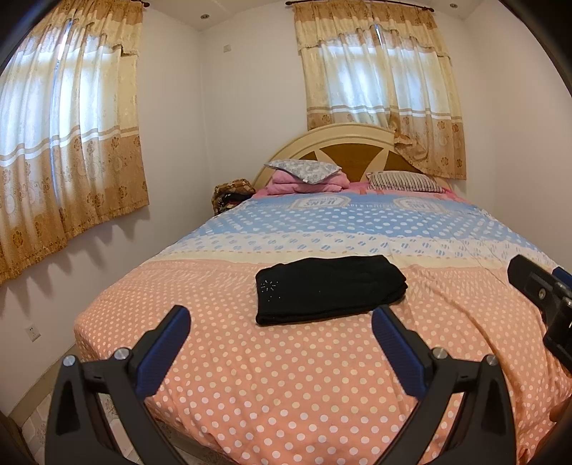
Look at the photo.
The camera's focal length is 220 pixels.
**What's farther from the viewpoint: the spot at (246, 431) or the spot at (438, 269)?
1. the spot at (438, 269)
2. the spot at (246, 431)**
1

**Verify: the spot at (381, 96) has smaller depth from the camera than the spot at (315, 279).
1. Yes
2. No**
2

**Compare the depth of the spot at (229, 368) and the spot at (132, 199); which is closer to the camera?
1. the spot at (229, 368)
2. the spot at (132, 199)**
1

**How far from the camera would you say the spot at (384, 411) is?
1. 7.3 in
2. 4.0 in**
1

**distance from the spot at (229, 368) to the spot at (246, 431)?
1. 1.9 in
2. 2.8 in
3. 4.2 in
4. 1.2 in**
3

